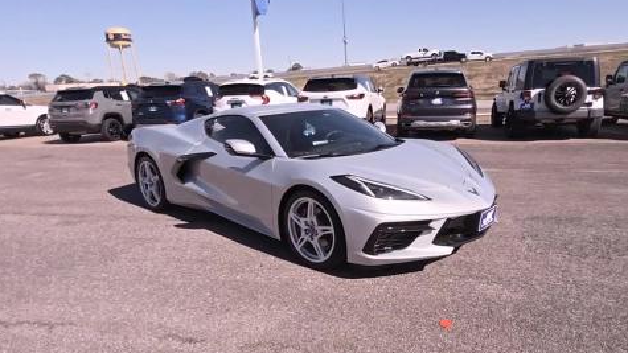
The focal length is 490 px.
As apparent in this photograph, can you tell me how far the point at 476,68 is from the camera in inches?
1547

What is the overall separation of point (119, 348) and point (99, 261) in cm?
170

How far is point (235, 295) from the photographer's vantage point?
12.0ft

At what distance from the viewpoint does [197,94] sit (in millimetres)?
13635

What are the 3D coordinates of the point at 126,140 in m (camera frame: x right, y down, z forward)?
(-5.42, -1.02, 14.80)

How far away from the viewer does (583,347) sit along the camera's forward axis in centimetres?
267

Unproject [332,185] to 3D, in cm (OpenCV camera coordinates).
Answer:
(15, 7, 375)

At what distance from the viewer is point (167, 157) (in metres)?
5.61

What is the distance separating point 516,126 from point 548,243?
704 cm

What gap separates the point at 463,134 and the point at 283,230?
29.3 feet

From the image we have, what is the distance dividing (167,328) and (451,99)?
8.72 metres

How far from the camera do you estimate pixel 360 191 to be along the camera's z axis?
3627 mm

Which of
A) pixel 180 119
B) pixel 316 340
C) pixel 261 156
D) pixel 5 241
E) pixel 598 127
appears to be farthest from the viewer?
pixel 180 119

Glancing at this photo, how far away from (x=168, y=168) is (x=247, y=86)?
8048mm

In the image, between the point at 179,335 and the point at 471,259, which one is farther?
the point at 471,259

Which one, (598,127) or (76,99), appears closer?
(598,127)

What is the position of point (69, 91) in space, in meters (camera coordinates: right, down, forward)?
(-6.87, -2.37, 14.61)

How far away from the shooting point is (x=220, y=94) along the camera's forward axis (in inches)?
538

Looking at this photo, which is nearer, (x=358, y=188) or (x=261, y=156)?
(x=358, y=188)

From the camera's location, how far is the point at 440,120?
34.7 ft

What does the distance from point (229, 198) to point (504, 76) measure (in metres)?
31.4

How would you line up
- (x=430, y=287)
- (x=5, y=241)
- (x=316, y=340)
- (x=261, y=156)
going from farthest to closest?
(x=5, y=241), (x=261, y=156), (x=430, y=287), (x=316, y=340)

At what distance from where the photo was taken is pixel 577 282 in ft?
11.4
